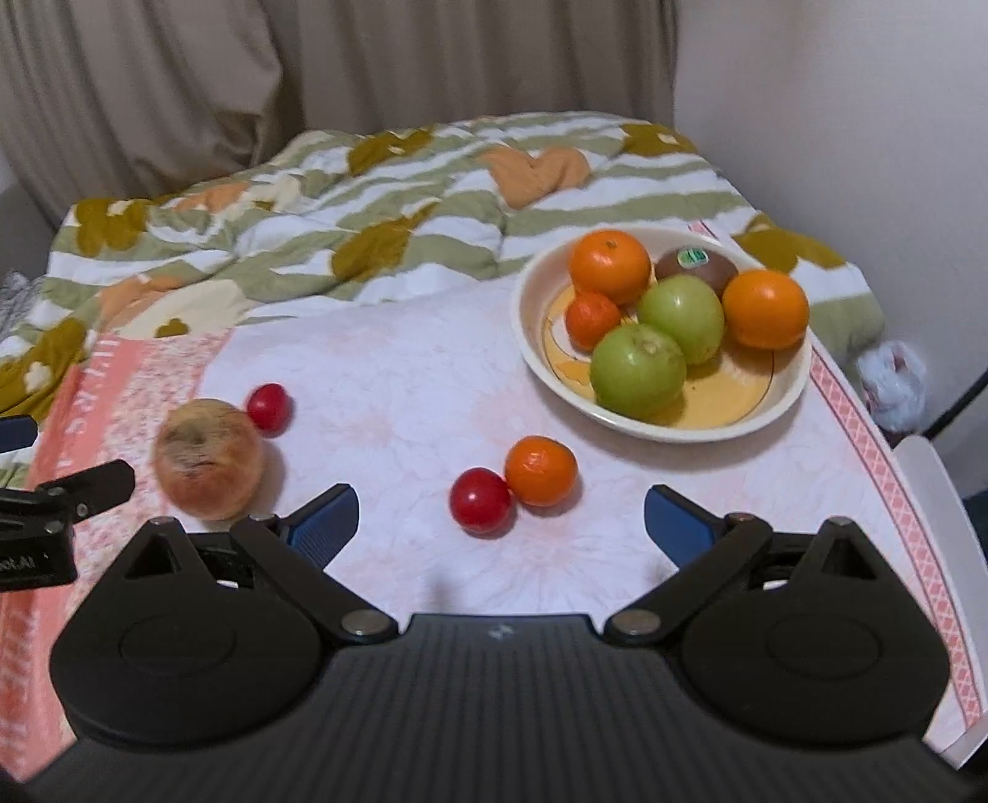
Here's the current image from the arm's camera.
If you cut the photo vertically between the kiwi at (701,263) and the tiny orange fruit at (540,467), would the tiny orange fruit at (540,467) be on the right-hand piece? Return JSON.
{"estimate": "no"}
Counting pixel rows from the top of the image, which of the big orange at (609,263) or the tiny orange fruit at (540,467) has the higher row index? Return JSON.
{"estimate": "the tiny orange fruit"}
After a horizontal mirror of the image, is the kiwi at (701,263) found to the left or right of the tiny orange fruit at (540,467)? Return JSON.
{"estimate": "left"}
